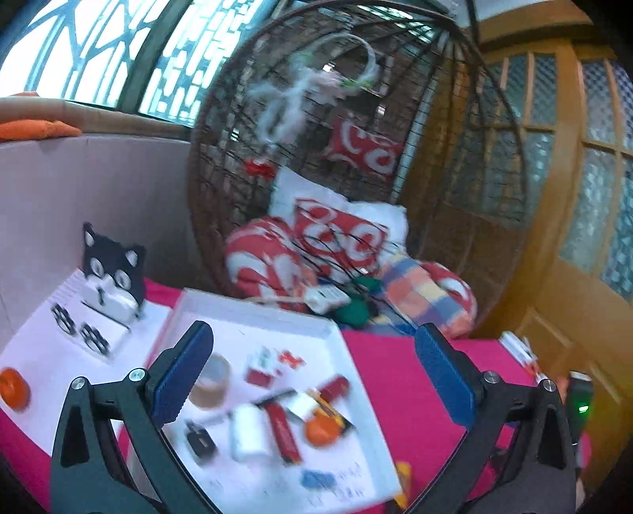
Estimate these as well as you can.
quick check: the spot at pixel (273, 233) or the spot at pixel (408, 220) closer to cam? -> Closer: the spot at pixel (273, 233)
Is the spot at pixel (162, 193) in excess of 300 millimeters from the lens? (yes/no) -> yes
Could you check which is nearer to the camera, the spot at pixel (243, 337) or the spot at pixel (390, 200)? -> The spot at pixel (243, 337) is nearer the lens.
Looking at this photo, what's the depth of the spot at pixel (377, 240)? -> Maybe 898 millimeters.
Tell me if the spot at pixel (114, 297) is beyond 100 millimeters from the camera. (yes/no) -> yes
